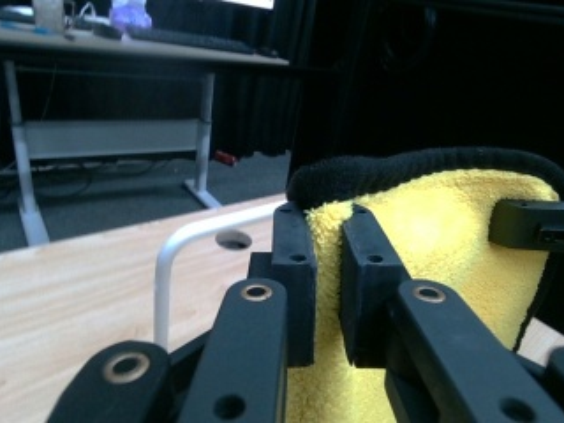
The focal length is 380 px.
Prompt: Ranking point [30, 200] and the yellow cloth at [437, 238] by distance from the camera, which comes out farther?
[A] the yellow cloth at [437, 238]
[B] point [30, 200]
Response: B

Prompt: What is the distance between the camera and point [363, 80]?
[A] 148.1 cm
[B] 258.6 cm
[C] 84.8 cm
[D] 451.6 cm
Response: A

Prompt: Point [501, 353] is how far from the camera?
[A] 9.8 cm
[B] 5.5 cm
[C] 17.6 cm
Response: B

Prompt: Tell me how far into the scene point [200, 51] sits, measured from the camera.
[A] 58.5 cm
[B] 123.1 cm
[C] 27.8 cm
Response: B

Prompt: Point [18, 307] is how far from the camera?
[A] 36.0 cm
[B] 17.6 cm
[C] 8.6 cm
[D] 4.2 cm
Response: A

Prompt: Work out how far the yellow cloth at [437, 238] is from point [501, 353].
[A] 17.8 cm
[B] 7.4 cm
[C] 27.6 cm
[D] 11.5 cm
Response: D

